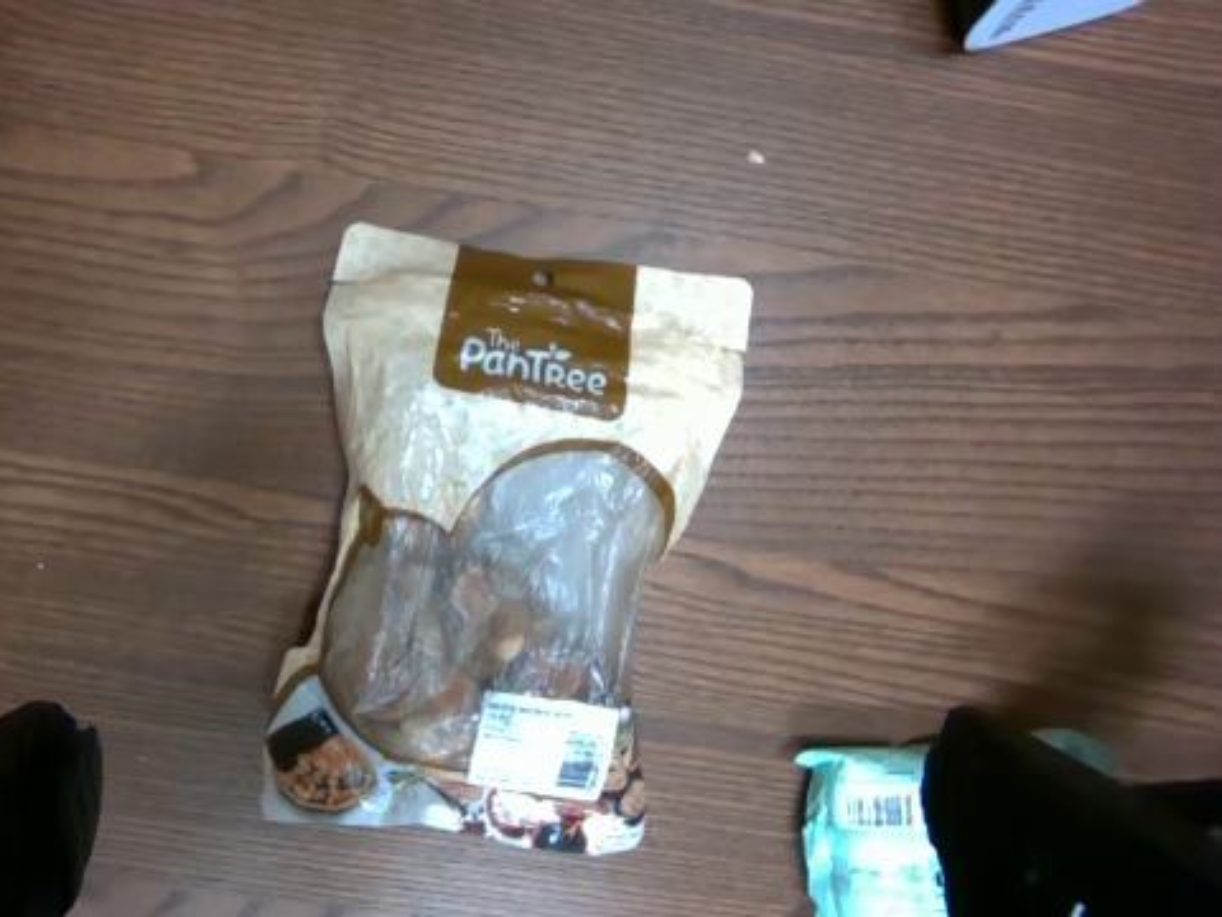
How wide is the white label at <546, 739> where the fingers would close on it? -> Approximately 4.9 centimeters.
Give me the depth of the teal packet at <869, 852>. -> Approximately 31.4 centimeters.
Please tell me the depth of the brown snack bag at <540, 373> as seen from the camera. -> Approximately 29.8 centimeters.
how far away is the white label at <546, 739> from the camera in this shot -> Approximately 29.5 centimeters.
